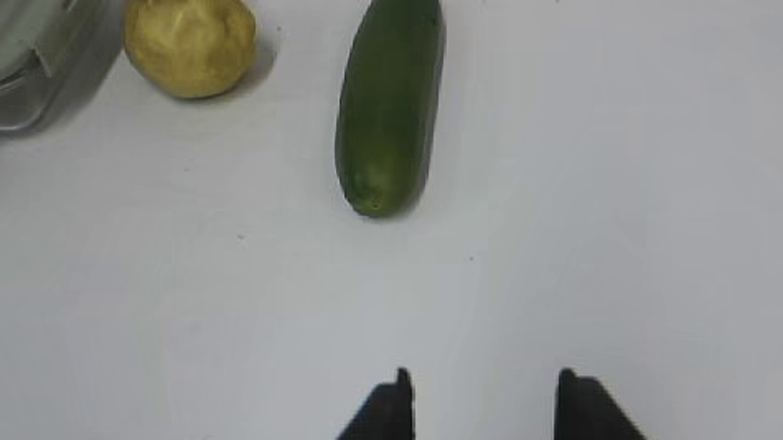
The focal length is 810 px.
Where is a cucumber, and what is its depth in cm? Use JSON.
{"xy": [391, 91], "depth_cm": 41.7}
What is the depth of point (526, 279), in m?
0.40
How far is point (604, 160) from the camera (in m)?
0.45
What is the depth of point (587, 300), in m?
0.40
